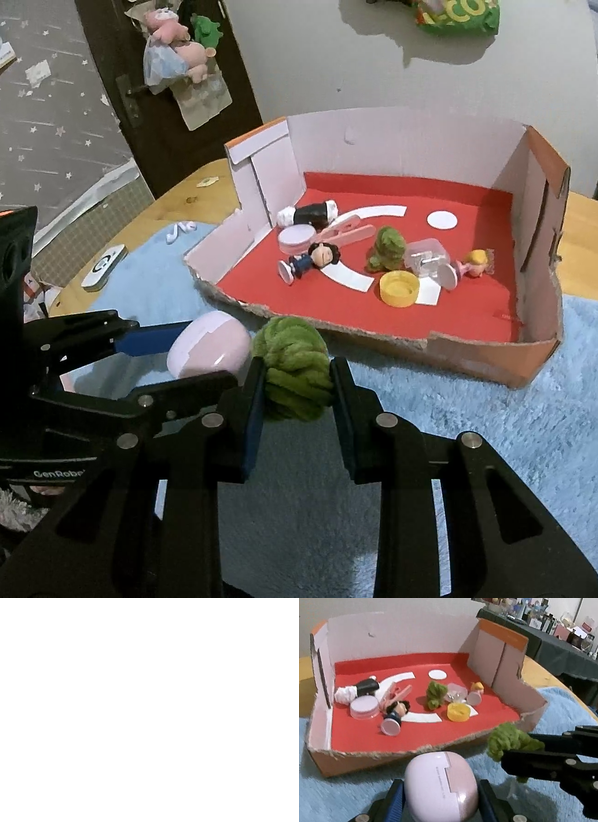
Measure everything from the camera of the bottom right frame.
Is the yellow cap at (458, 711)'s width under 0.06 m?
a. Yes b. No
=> a.
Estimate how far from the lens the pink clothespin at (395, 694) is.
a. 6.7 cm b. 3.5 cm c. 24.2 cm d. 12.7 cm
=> c.
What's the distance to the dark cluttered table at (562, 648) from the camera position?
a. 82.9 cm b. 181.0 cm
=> a.
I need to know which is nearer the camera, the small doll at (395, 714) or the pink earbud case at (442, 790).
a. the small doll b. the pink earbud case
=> b.
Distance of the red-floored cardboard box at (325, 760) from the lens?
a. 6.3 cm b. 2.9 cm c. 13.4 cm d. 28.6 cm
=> c.
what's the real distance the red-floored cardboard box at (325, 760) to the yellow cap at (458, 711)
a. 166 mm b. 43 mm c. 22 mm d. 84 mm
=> a.
